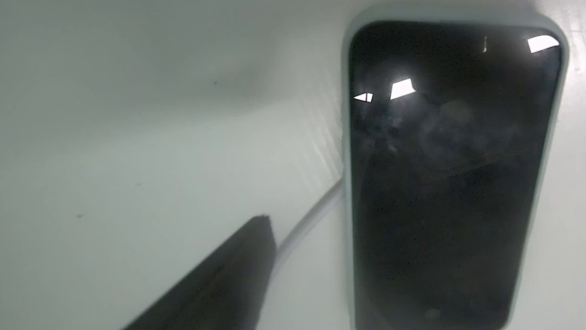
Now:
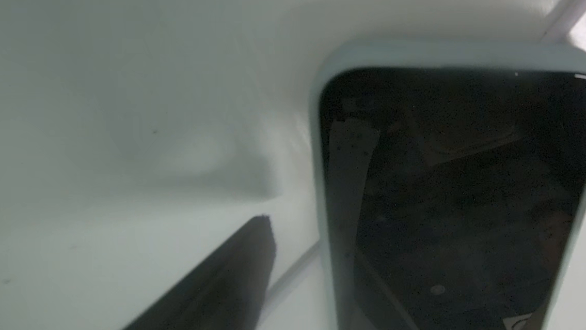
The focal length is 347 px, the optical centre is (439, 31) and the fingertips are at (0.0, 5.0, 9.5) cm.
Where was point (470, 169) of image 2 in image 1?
[460, 107]
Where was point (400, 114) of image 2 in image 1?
[408, 63]
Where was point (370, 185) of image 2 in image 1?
[384, 121]
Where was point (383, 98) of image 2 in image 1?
[396, 50]
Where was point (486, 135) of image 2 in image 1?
[472, 78]
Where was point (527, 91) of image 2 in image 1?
[503, 43]
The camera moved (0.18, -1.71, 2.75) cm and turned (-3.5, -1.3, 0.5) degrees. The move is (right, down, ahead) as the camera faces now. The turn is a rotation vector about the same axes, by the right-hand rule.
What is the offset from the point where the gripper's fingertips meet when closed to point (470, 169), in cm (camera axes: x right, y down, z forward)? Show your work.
Match in image 1: (460, 107)
Lens distortion: small
Without the rotation = (460, 107) rotated by (3.5, 1.3, -0.5) degrees = (468, 85)
Shift in y = 85 − 169 = -84 px
Pixels from centre = 85 − 31 = 54 px
Depth = (focal length × move down − pixels from centre × move ahead) ÷ shift = (347 × (-1.71) − 54 × 2.75) ÷ (-84) = (-593.37 − 148.5) ÷ (-84) = -741.87 ÷ (-84) = 8.8 cm
Right of the camera ≈ 0.8 cm
Down from the camera ≈ 3.3 cm
Offset = (right, down, depth) − fingertips = (0.8, 3.3, 8.8) − (0.0, 5.0, 9.5) = (0.8, -1.7, -0.7) cm
Between the fingers? no
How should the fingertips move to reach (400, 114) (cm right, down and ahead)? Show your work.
Match in image 1: (408, 63)
Lens distortion: small
Without the rotation = (408, 63) rotated by (3.5, 1.3, -0.5) degrees = (416, 42)
Shift in y = 42 − 114 = -72 px
Pixels from centre = 42 − 31 = 11 px
Depth = (focal length × move down − pixels from centre × move ahead) ÷ shift = (347 × (-1.71) − 11 × 2.75) ÷ (-72) = (-593.37 − 30.25) ÷ (-72) = -623.62 ÷ (-72) = 8.7 cm
Right of the camera ≈ -1.0 cm
Down from the camera ≈ 1.9 cm
Offset = (right, down, depth) − fingertips = (-1.0, 1.9, 8.7) − (0.0, 5.0, 9.5) = (-1.0, -3.1, -0.8) cm
Between the fingers? no
